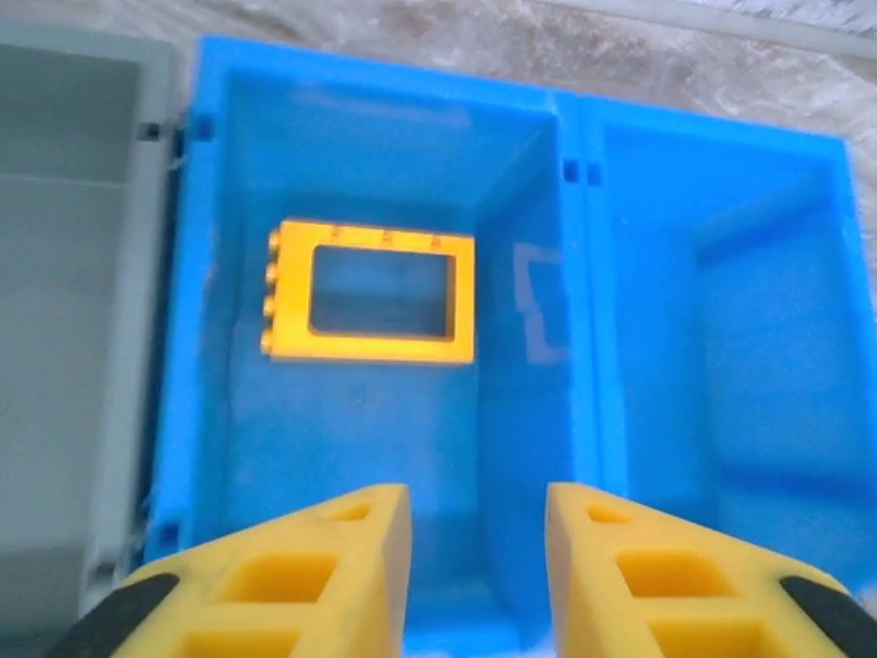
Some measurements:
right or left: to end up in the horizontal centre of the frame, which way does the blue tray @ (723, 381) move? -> left
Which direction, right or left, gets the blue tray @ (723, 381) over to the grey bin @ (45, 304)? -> left
